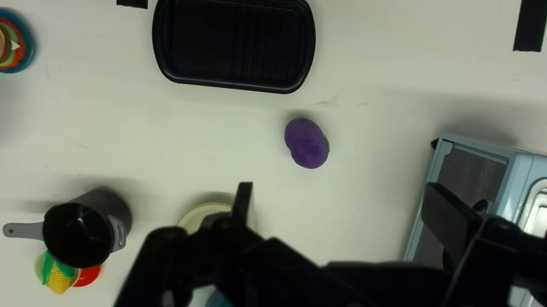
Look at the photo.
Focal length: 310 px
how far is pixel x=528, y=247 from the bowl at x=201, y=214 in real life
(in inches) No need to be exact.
20
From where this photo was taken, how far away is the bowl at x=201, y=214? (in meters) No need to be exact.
0.55
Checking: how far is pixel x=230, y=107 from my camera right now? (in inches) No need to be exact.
22
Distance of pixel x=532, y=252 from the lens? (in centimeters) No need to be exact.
11
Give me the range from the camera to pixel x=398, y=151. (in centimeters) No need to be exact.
57
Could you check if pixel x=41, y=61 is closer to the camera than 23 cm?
no
